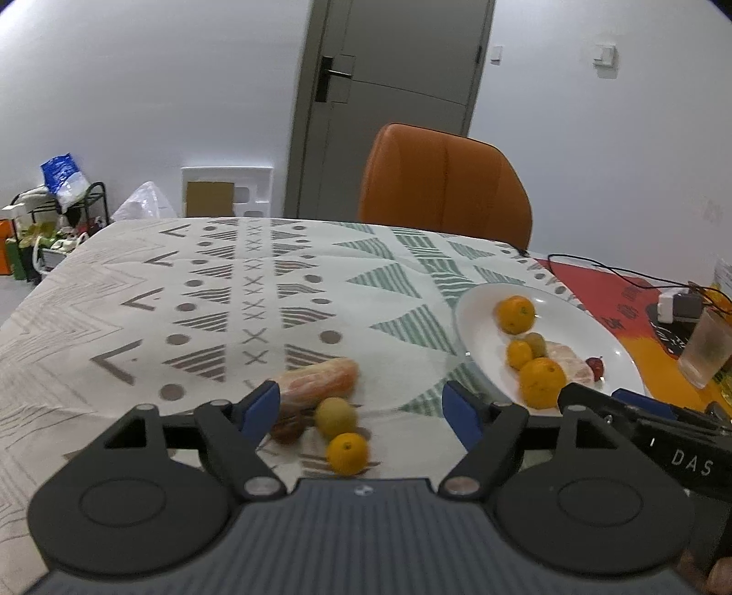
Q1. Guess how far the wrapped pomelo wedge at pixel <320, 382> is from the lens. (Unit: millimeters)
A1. 213 mm

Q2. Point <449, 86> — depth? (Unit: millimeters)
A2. 1394 mm

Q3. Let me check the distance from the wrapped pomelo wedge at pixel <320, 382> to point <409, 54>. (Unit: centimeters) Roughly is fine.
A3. 165 cm

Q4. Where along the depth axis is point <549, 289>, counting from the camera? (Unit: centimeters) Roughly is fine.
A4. 42 cm

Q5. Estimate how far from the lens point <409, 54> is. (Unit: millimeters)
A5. 1278 mm

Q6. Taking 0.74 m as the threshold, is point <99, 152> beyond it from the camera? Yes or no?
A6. Yes

